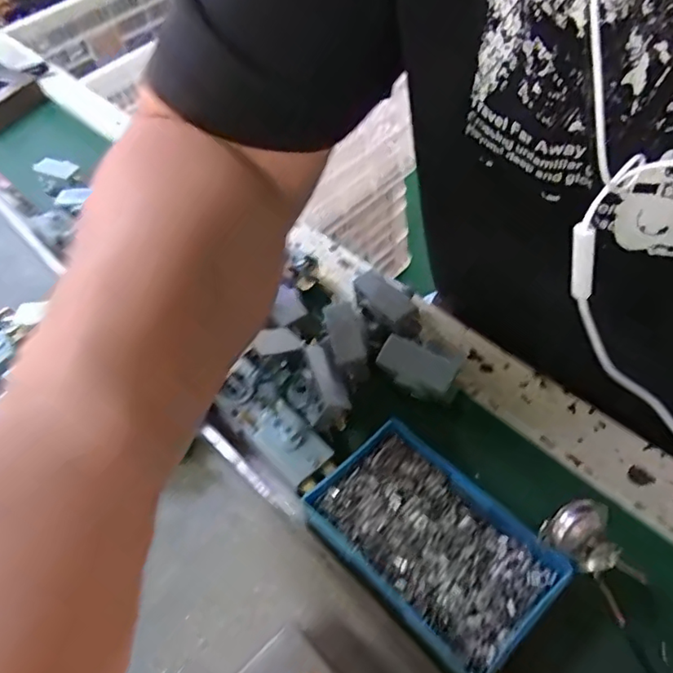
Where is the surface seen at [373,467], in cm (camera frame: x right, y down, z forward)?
(2.0, 7.1, 29.3)

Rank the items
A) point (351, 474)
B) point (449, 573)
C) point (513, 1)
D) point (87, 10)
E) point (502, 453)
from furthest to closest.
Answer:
1. point (87, 10)
2. point (502, 453)
3. point (351, 474)
4. point (449, 573)
5. point (513, 1)

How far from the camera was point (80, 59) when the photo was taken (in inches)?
48.28

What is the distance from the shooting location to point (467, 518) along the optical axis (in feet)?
0.905

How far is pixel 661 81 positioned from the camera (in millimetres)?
196

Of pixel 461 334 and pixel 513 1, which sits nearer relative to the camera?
pixel 513 1

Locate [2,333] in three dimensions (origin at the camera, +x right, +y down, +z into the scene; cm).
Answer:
(-20.3, -0.2, 33.8)

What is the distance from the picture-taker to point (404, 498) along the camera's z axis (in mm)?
289

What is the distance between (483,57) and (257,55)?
9.5 cm

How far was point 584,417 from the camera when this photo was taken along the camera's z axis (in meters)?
0.308

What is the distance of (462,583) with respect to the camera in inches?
10.09

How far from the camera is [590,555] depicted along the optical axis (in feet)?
0.784

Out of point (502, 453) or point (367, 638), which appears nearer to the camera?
point (367, 638)

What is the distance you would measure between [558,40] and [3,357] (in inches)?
12.68

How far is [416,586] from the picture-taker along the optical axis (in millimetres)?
259

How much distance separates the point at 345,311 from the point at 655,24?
0.215 metres

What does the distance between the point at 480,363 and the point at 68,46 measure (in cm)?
124.0

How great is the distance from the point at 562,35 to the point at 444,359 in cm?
16.8

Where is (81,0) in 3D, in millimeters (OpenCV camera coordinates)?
(-525, -693, 1171)

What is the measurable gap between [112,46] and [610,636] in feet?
4.652

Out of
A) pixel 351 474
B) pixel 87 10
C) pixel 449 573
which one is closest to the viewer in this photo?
pixel 449 573

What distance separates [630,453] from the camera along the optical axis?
29.0cm

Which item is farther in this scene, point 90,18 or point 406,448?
point 90,18
